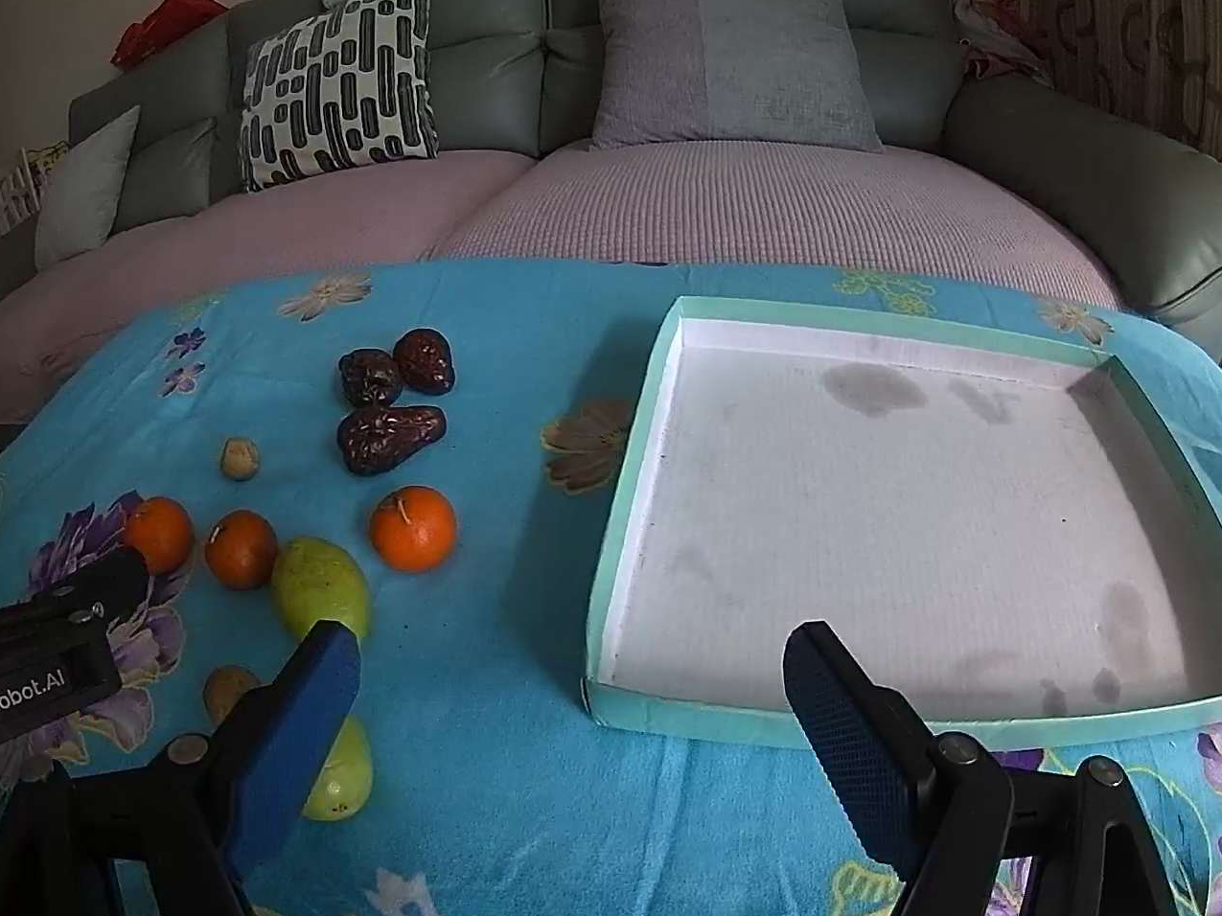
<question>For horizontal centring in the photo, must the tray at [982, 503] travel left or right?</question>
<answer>left</answer>
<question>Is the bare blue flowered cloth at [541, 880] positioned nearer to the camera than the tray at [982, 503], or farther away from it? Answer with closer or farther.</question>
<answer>closer</answer>
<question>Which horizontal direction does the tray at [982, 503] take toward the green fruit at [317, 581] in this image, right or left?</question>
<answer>left</answer>
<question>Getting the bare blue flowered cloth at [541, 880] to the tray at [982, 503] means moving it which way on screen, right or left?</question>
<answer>right</answer>
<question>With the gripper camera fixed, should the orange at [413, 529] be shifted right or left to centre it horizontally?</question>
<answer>right</answer>
